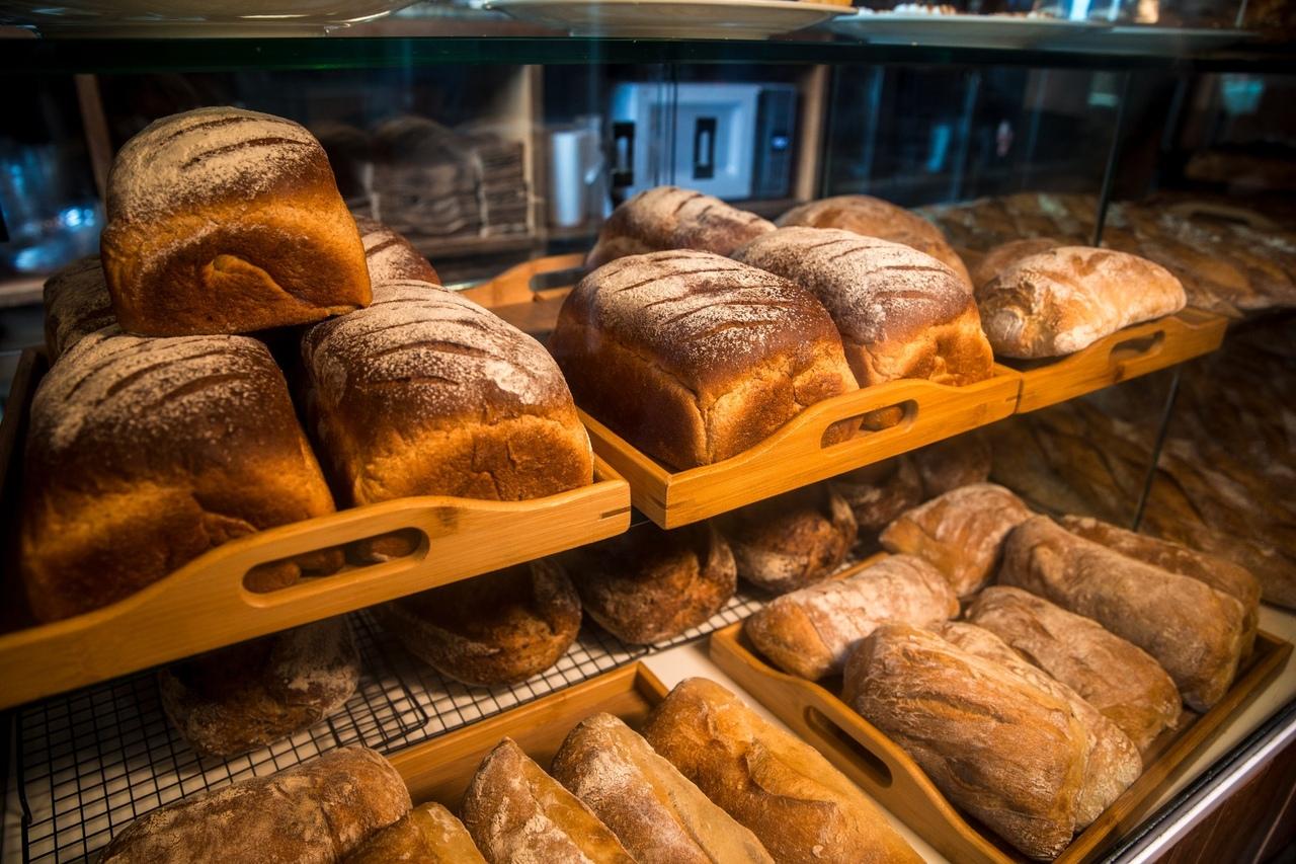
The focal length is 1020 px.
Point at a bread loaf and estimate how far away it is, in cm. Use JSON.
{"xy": [157, 463], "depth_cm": 44.4}
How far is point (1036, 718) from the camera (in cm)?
58.6
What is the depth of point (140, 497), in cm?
44.5
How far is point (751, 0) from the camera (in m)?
0.61
